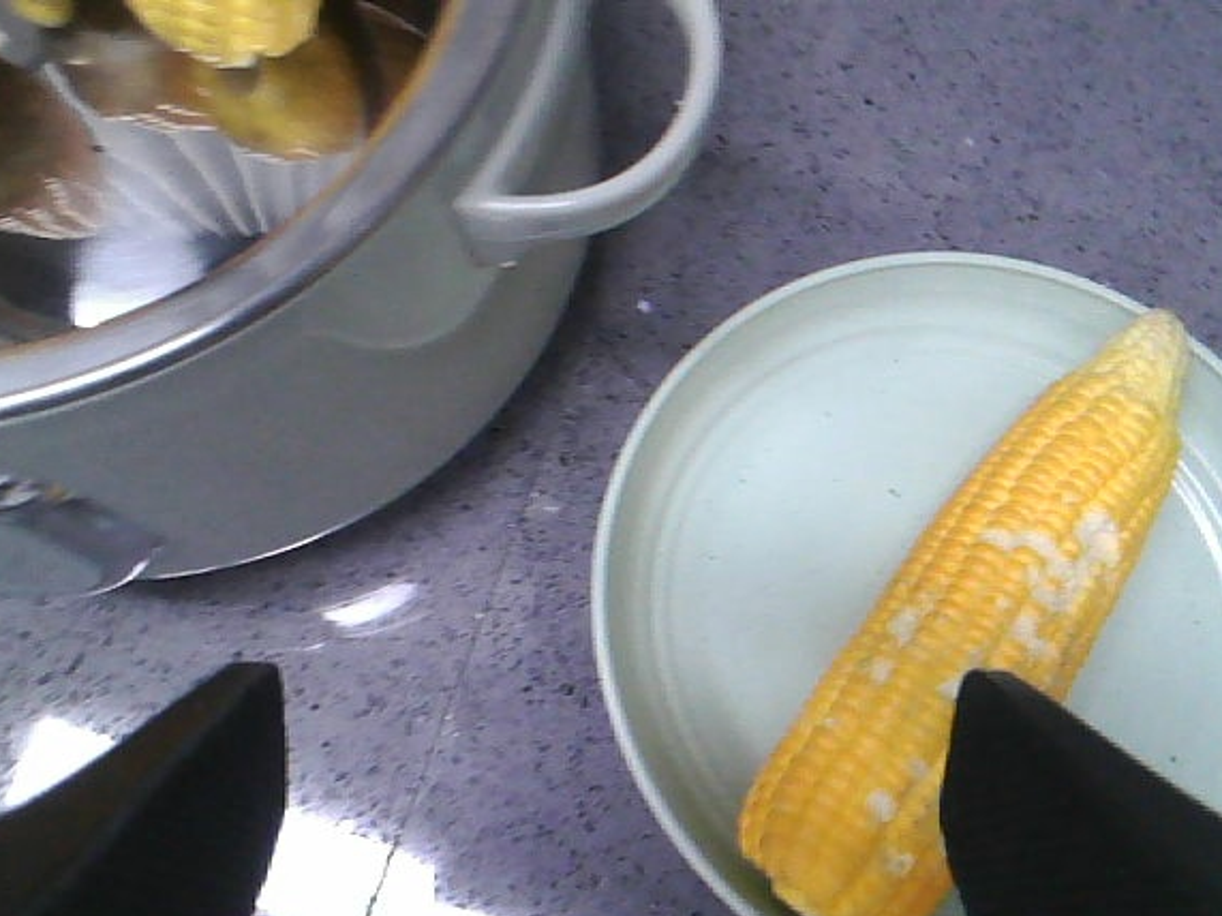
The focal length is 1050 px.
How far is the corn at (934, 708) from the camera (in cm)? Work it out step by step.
Real span ≈ 17.8 cm
Edges: (800, 913), (1183, 330)
Span in pixels = √((1183 - 800)² + (913 - 330)²) = 698 px
Depth = focal length · real span / span in pixels = 1050 · 17.8 / 698 = 26.8 cm
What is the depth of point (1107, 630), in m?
0.294
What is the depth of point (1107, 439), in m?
0.262
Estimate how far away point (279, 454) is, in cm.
21.9
